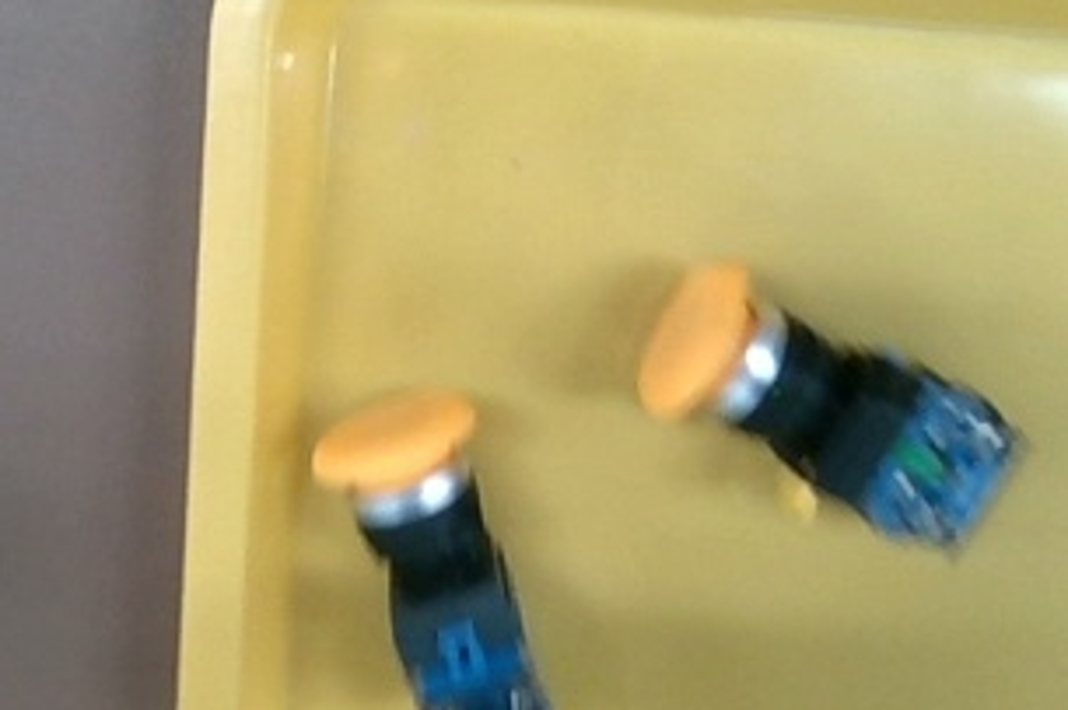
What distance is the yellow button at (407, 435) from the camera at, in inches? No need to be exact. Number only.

12

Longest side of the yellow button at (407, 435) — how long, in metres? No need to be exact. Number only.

0.04

